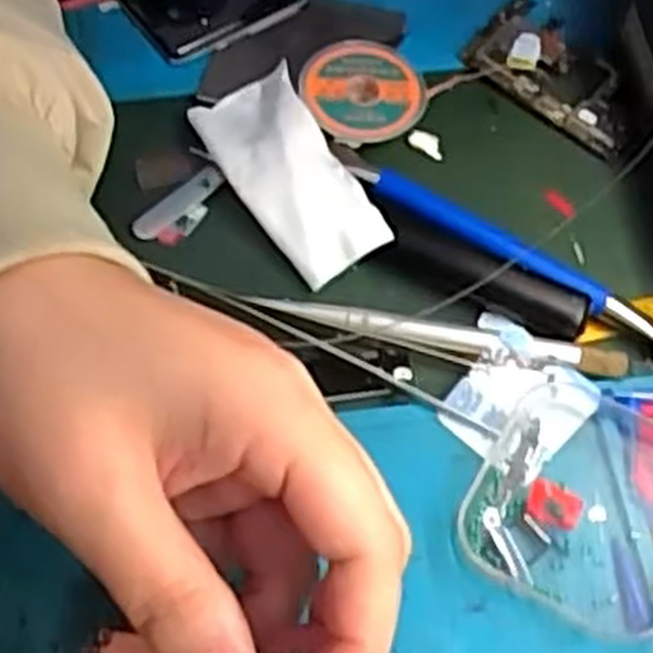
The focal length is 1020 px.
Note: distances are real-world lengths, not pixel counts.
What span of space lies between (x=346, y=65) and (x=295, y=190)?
6.0cm

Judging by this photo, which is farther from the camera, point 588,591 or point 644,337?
point 644,337

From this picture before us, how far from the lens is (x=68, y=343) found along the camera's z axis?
0.754 ft

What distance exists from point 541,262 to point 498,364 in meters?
0.039

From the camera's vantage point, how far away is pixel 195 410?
0.228 meters

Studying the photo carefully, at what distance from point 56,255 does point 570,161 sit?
0.213m

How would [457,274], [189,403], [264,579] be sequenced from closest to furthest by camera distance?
[189,403]
[264,579]
[457,274]

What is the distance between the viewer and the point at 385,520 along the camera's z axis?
23.7 centimetres

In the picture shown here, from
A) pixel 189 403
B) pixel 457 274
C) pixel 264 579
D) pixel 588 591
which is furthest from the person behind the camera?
pixel 457 274

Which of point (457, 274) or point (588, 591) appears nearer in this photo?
point (588, 591)

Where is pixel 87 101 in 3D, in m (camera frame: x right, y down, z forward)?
(-0.074, -0.070, 0.316)

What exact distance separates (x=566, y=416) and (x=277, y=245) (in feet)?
0.362

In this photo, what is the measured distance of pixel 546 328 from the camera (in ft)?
1.079

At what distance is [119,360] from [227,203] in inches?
5.38

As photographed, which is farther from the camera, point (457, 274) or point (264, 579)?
point (457, 274)

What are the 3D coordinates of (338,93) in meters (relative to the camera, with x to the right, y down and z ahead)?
(0.004, -0.085, 0.367)

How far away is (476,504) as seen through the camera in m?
0.308

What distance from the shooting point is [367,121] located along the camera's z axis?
0.361 metres

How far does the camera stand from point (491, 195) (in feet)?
1.220

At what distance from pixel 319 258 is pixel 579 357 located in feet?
0.297

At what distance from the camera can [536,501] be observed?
302 mm

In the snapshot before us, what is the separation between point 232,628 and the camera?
0.233 meters

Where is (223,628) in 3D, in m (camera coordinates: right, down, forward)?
(-0.023, 0.067, 0.232)
